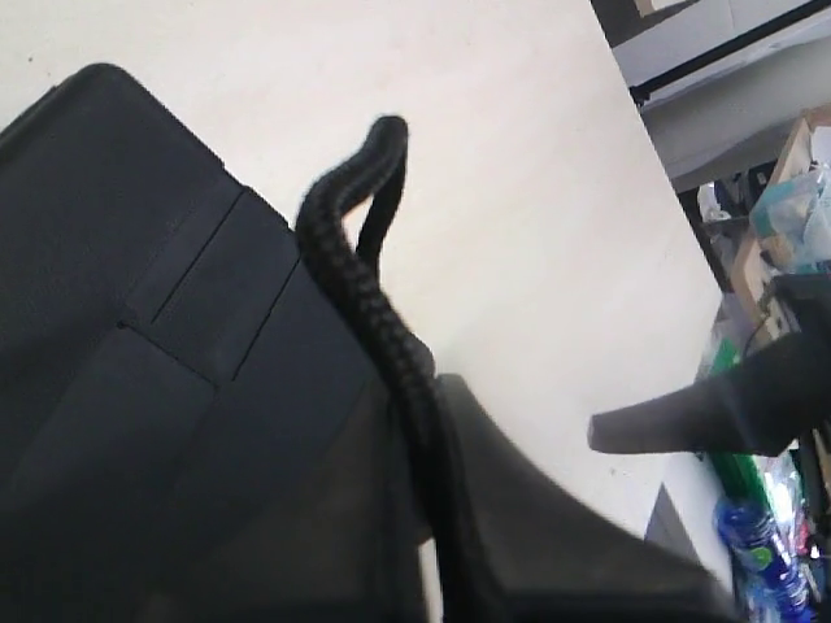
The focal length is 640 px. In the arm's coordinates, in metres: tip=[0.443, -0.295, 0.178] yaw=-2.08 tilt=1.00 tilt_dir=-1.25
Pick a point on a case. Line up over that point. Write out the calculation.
Case: pixel (118, 326)
Going straight down, the gripper lands at: (105, 470)
Error right in the image: about -0.003 m
Error up in the image: about 0.048 m
Image right, in the arm's axes = (cos(yaw), sin(yaw)) = (cos(-2.08), sin(-2.08)) = (-0.487, -0.873)
Image up, in the arm's axes = (-sin(yaw), cos(yaw)) = (0.873, -0.487)
Move = error right * image right + error up * image up = -0.003 * (-0.487, -0.873) + 0.048 * (0.873, -0.487) = (0.043, -0.021) m
Target = tip + move = (0.443, -0.295) + (0.043, -0.021) = (0.486, -0.316) m
Length of the move = sqrt(0.043^2 + (-0.021)^2) = 0.048 m
Lined up to begin with (within 0.02 m)? 0.048 >= 0.02, so no
